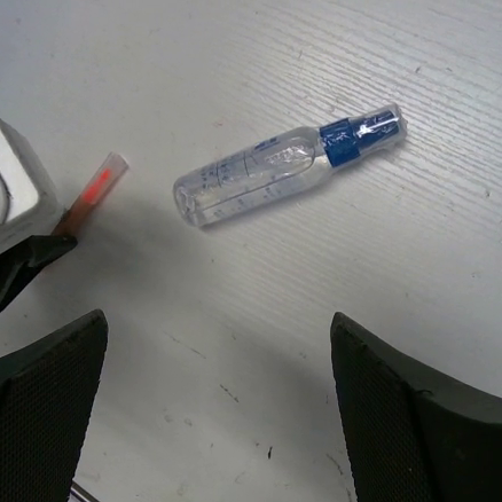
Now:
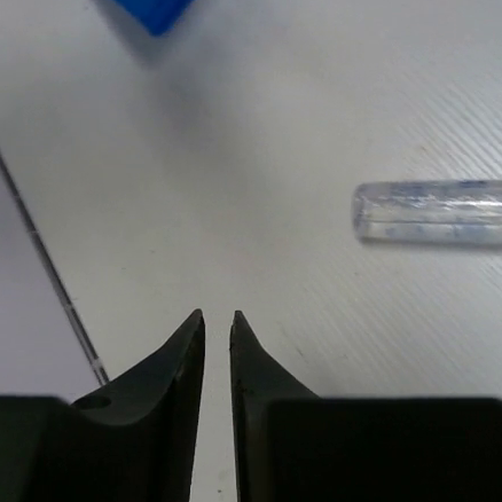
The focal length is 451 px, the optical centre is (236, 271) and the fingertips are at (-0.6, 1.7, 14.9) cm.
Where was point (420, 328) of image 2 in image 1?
[283, 285]
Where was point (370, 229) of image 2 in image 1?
[203, 217]
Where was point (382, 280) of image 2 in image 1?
[235, 257]
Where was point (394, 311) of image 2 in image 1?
[257, 280]
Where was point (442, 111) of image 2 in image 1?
[222, 84]
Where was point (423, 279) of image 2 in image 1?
[268, 241]
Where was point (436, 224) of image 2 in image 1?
[253, 191]
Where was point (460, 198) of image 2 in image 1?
[261, 161]
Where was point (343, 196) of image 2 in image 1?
[170, 195]
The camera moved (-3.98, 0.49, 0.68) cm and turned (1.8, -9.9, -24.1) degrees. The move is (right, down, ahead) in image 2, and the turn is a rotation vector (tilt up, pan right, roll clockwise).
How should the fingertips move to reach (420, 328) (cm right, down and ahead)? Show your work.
Same point in image 1: (283, 285)
Lens distortion: small
Without the rotation = (283, 285) rotated by (-1.8, 9.9, 24.1) degrees = (349, 335)
Disparity in x = 349 − 420 = -71 px
Pixels from centre = 349 − 236 = 113 px
Depth = (focal length × move right − pixels from centre × move ahead) / disparity = (451 × (-3.98) − 113 × 0.68) / (-71) = (-1794.98 − 76.84) / (-71) = -1871.82 / (-71) = 26.4 cm
Right of the camera = (x − centre x) × depth / focal length = (420 − 236) × 26.4 / 451 = 10.8 cm
Down from the camera = (y − centre y) × depth / focal length = (328 − 271) × 26.4 / 451 = 3.3 cm
From the fingertips = (right, down, depth) − fingertips = (10.8, 3.3, 26.4) − (-0.6, 1.7, 14.9) = (11.4, 1.6, 11.5) cm
If I closed now, would that point be between the fingertips? no
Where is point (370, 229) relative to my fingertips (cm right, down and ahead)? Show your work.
Same point in image 1: (203, 217)
Lens distortion: small
Without the rotation = (203, 217) rotated by (-1.8, 9.9, 24.1) degrees = (301, 238)
Disparity in x = 301 − 370 = -69 px
Pixels from centre = 301 − 236 = 65 px
Depth = (focal length × move right − pixels from centre × move ahead) / disparity = (451 × (-3.98) − 65 × 0.68) / (-69) = (-1794.98 − 44.2) / (-69) = -1839.18 / (-69) = 26.7 cm
Right of the camera = (x − centre x) × depth / focal length = (370 − 236) × 26.7 / 451 = 7.9 cm
Down from the camera = (y − centre y) × depth / focal length = (229 − 271) × 26.7 / 451 = -2.5 cm
From the fingertips = (right, down, depth) − fingertips = (7.9, -2.5, 26.7) − (-0.6, 1.7, 14.9) = (8.5, -4.2, 11.8) cm
If I closed now, would that point be between the fingertips? no
